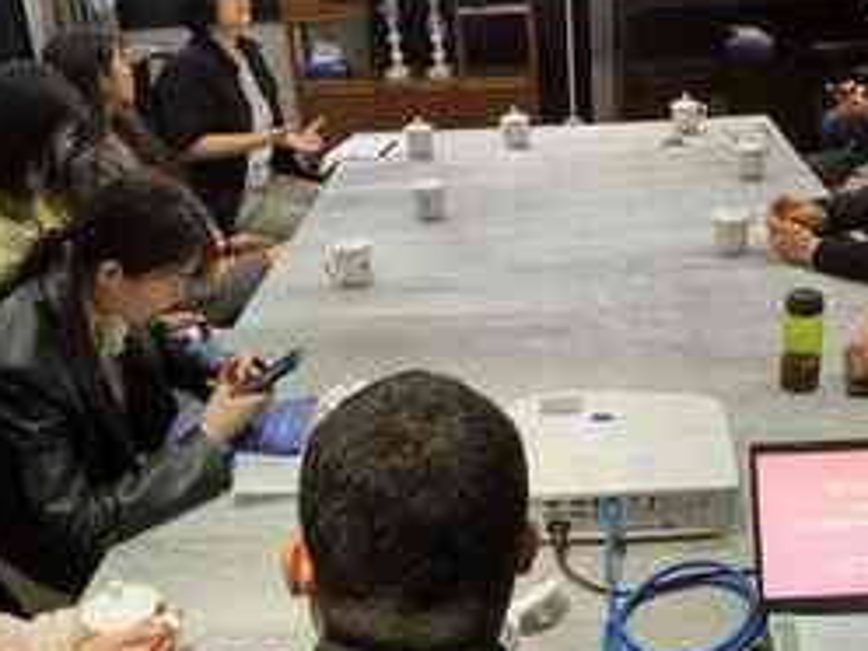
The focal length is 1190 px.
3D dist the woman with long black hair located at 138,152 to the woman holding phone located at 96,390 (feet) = 5.1
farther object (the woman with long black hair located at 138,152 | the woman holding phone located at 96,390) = woman with long black hair
